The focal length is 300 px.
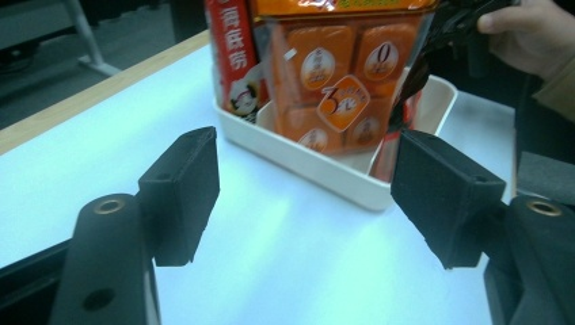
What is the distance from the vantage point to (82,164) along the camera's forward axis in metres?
0.322

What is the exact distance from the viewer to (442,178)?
0.273 ft

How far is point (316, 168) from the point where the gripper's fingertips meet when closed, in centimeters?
18.9

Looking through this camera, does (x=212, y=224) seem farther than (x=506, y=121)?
No

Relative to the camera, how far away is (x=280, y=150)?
1.013 feet

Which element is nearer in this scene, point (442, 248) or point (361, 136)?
point (442, 248)

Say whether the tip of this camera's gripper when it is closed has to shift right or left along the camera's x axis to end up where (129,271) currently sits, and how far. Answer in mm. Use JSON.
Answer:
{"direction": "left", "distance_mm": 34}

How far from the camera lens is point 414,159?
0.316 feet

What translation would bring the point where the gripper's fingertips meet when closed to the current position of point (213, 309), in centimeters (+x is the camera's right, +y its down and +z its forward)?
(-6.2, 11.9, 11.9)

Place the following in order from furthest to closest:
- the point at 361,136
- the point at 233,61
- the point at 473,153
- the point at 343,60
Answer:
1. the point at 473,153
2. the point at 361,136
3. the point at 233,61
4. the point at 343,60

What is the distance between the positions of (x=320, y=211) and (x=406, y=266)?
0.091 m

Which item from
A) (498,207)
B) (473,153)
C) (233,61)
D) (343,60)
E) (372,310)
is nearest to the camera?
(498,207)

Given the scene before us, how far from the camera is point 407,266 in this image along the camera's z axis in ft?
0.857

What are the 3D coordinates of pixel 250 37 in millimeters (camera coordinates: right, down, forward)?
(-37, -124, 289)

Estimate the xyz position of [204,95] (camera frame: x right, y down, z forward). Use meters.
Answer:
(-0.121, -0.098, 0.426)

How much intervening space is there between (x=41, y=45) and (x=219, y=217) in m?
2.262

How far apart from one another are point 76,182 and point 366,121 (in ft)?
1.030

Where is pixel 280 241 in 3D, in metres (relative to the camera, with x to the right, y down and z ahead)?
(-0.007, 0.073, 0.271)

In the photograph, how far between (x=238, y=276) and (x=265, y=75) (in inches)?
7.85

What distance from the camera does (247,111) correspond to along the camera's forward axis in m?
0.329

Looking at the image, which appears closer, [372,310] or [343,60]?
[372,310]

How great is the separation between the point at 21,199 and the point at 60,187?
1.30 inches

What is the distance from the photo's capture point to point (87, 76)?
5.346 ft

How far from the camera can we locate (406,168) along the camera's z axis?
0.331ft

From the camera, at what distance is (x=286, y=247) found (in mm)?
268

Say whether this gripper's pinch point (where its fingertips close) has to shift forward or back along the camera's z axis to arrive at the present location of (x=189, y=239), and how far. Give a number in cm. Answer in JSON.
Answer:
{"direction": "back", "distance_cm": 2.7}

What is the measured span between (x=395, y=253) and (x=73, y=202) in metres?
0.313
